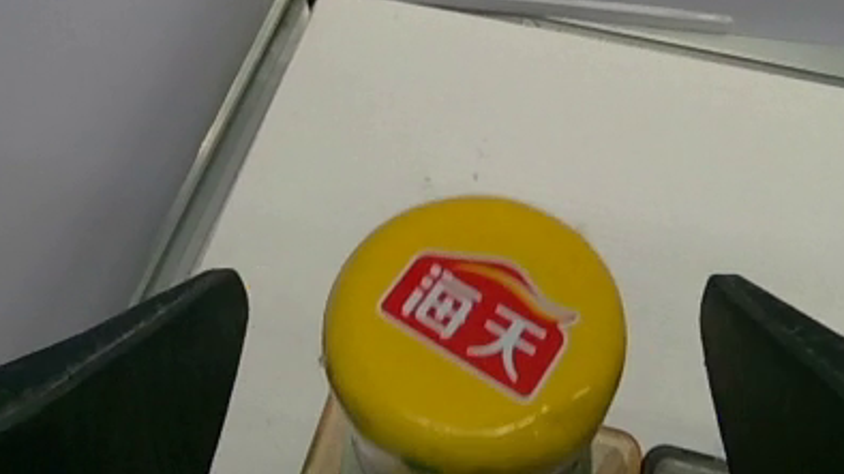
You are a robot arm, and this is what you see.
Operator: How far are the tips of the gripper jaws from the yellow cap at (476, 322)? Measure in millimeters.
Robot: ~62 millimeters
